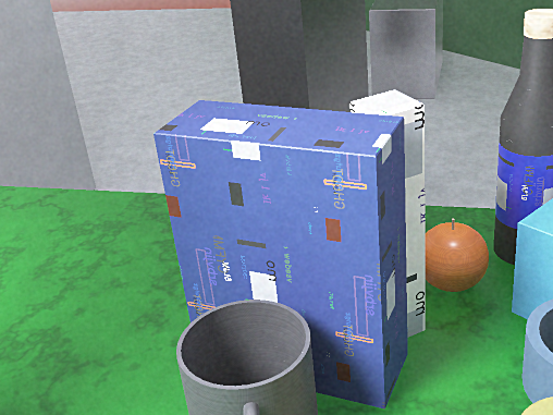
Relative to the camera, the spot at column 184, row 158 sits at a depth of 49 cm.
The z-distance from the camera to the spot at column 487, row 226 is 73 cm.
Out of the spot at column 130, row 378 and the spot at column 347, row 336, closest to the camera is the spot at column 347, row 336.
From the spot at column 487, row 226 to the spot at column 130, row 378 it is 38 cm.
The spot at column 540, row 124 is farther from the camera than the spot at column 349, row 349 by 8 cm.
The estimated depth of the spot at column 255, row 220 from the camera is 49 cm.
